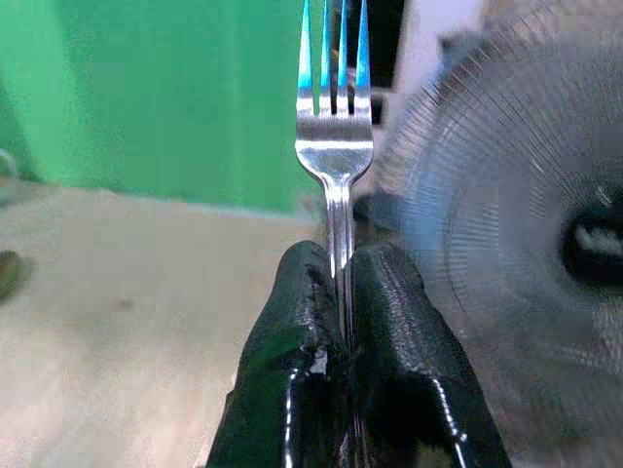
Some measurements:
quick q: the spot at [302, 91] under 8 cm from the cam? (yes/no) No
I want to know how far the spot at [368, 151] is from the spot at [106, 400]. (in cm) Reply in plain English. The distance of the spot at [368, 151] from the spot at [106, 400] is about 25.8 cm.
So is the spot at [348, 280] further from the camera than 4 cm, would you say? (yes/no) Yes
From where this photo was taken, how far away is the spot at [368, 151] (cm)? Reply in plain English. The estimated depth of the spot at [368, 151] from the camera is 11.9 cm.
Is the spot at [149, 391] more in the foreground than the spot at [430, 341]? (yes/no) No
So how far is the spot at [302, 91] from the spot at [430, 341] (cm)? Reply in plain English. The spot at [430, 341] lies at a distance from the spot at [302, 91] of about 9.2 cm.
